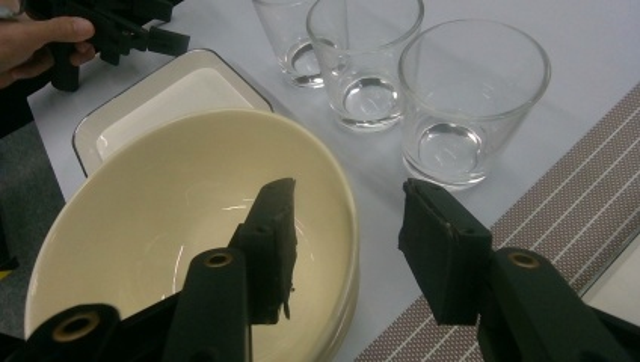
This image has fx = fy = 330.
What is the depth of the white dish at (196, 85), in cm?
29.6
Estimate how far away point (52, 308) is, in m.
0.12
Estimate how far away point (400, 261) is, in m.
0.21
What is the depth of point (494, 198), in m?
0.22
